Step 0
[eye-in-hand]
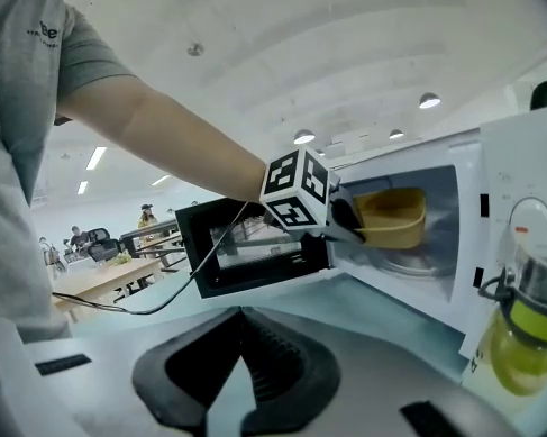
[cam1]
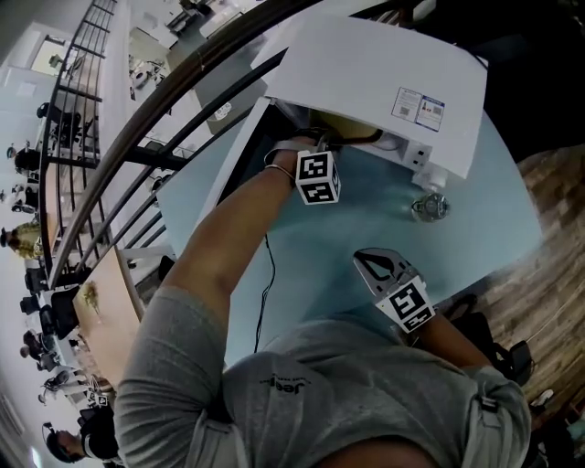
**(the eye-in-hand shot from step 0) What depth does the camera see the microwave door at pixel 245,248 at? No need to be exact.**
Approximately 16 inches

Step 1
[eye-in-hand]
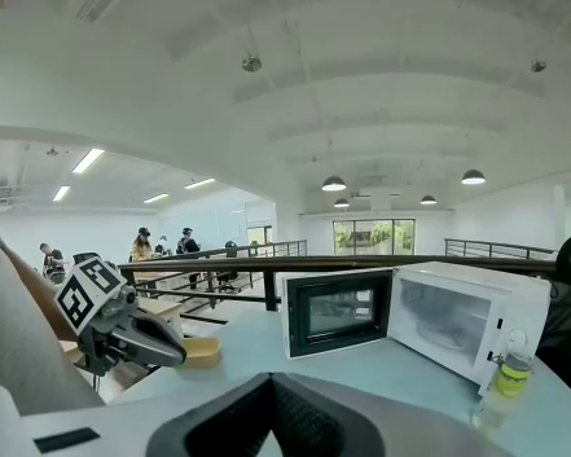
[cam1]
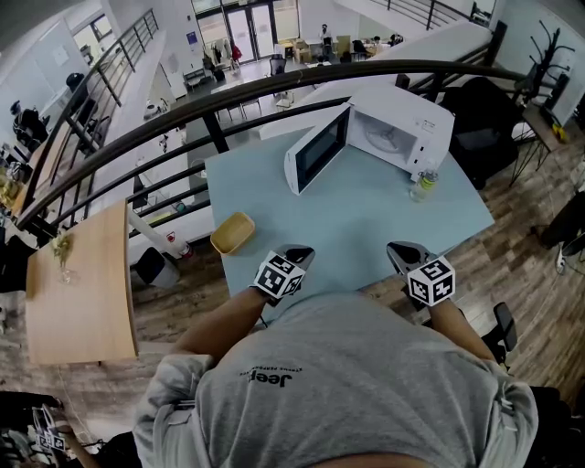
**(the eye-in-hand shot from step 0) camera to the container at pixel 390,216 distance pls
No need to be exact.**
Approximately 12 inches

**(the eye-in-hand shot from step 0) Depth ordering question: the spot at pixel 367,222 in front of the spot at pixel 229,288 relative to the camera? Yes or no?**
Yes

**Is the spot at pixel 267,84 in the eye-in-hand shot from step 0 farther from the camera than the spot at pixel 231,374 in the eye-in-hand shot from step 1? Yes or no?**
Yes

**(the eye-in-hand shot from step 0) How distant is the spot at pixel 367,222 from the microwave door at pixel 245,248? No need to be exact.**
Approximately 11 inches

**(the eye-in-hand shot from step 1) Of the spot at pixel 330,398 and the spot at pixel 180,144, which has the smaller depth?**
The spot at pixel 330,398

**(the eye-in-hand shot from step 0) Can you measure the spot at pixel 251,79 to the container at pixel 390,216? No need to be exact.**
Approximately 152 inches

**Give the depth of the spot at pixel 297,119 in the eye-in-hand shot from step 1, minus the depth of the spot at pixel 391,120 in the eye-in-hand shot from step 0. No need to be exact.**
-45 inches

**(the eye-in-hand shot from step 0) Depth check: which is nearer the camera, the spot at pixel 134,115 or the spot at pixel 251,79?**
The spot at pixel 134,115

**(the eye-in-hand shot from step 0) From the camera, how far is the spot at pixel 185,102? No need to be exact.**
Approximately 103 inches

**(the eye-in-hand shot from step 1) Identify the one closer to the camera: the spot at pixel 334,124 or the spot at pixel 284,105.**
The spot at pixel 284,105

